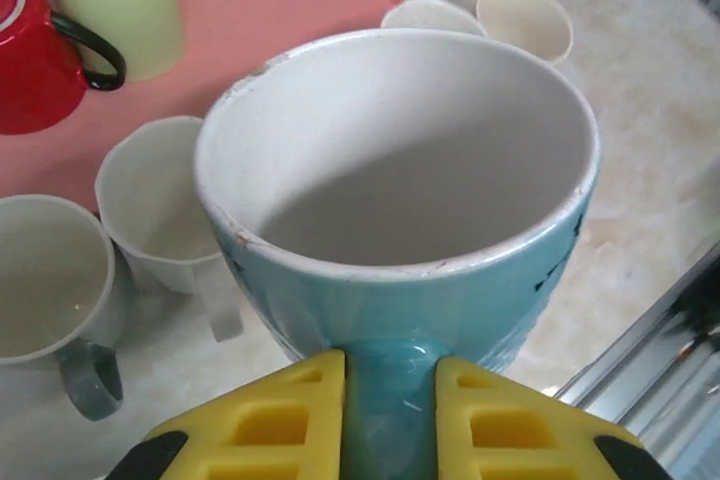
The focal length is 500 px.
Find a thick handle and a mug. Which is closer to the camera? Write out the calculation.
Thick handle: pixel (88, 365), depth ≈ 23.3 cm
Mug: pixel (397, 178), depth ≈ 15.3 cm
Comparison: 15.3 < 23.3
Answer: mug
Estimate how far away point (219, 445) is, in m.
0.061
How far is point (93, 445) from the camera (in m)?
0.294
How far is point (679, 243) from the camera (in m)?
0.455
